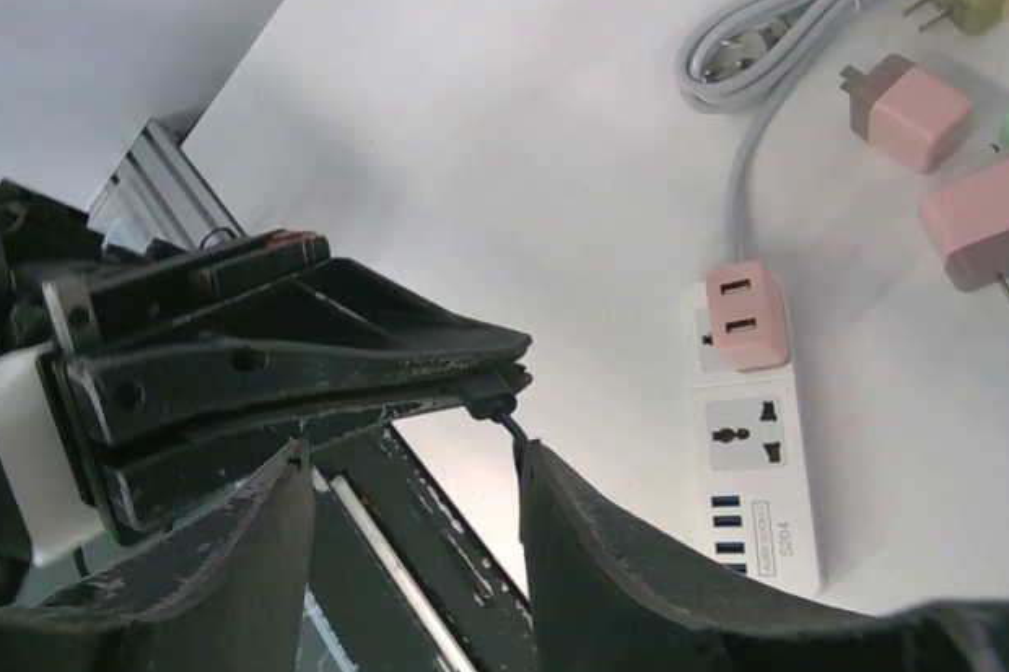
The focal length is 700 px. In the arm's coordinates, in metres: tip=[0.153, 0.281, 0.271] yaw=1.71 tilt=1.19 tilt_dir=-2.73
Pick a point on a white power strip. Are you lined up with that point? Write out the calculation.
White power strip: pixel (752, 505)
Going straight down, the gripper lands at: (701, 498)
Gap right in the picture ≈ 0.029 m
Gap up in the picture ≈ -0.005 m
Picture right, in the arm's axes = (cos(yaw), sin(yaw)) = (cos(1.71), sin(1.71)) = (-0.139, 0.990)
Picture up, in the arm's axes = (-sin(yaw), cos(yaw)) = (-0.990, -0.139)
Move = gap right · picture right + gap up · picture up = 0.029 · (-0.139, 0.990) + (-0.005) · (-0.990, -0.139) = (0.001, 0.029) m
New position = tip + move = (0.153, 0.281) + (0.001, 0.029) = (0.154, 0.310) m
Distance to move = √(0.001² + 0.029²) = 0.029 m
Lined up (within 0.02 m)? 0.029 ≥ 0.02, so no
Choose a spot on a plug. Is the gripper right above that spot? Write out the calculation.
Plug: pixel (910, 113)
Going straight down, the gripper lands at: (701, 498)
Gap right in the picture ≈ 0.113 m
Gap up in the picture ≈ 0.169 m
Picture right, in the arm's axes = (cos(yaw), sin(yaw)) = (cos(1.71), sin(1.71)) = (-0.139, 0.990)
Picture up, in the arm's axes = (-sin(yaw), cos(yaw)) = (-0.990, -0.139)
Move = gap right · picture right + gap up · picture up = 0.113 · (-0.139, 0.990) + 0.169 · (-0.990, -0.139) = (-0.183, 0.088) m
New position = tip + move = (0.153, 0.281) + (-0.183, 0.088) = (-0.030, 0.369) m
Distance to move = √((-0.183)² + 0.088²) = 0.203 m
Lined up (within 0.02 m)? 0.203 ≥ 0.02, so no
